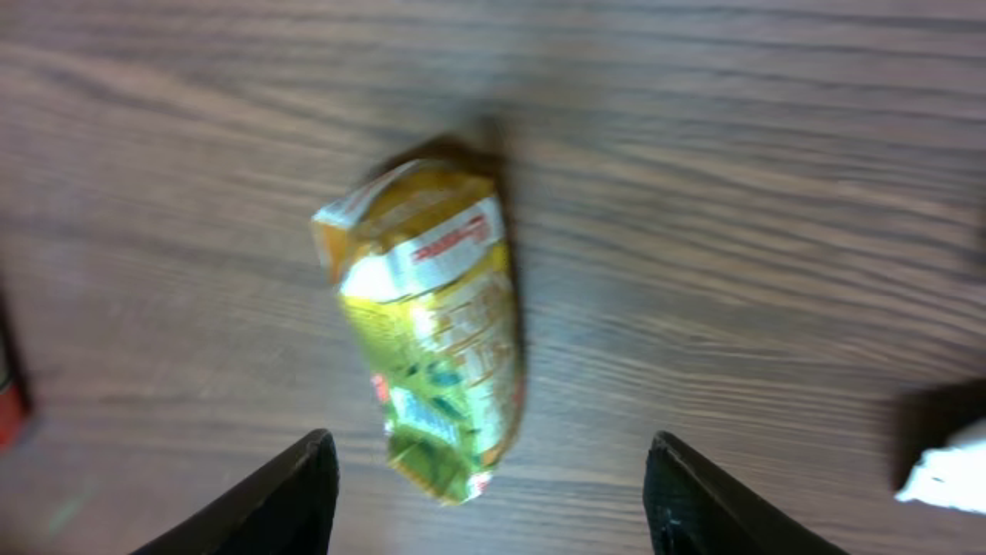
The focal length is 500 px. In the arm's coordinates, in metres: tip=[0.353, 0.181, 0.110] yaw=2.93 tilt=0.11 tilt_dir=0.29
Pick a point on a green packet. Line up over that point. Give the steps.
Green packet: at (409, 233)
Spot straight below the gripper: (517, 229)
Error right in the picture ≈ -0.031 m
Error up in the picture ≈ 0.017 m
Picture right, in the arm's axes = (cos(yaw), sin(yaw)) = (cos(2.93), sin(2.93)) = (-0.978, 0.210)
Picture up, in the arm's axes = (-sin(yaw), cos(yaw)) = (-0.210, -0.978)
Move = error right × picture right + error up × picture up = -0.031 × (-0.978, 0.210) + 0.017 × (-0.210, -0.978) = (0.027, -0.023) m
Goal = tip + move = (0.353, 0.181) + (0.027, -0.023) = (0.380, 0.158) m
Distance to move = √(0.027² + (-0.023)²) = 0.035 m
Lined up already (within 0.02 m)? 0.035 ≥ 0.02, so no
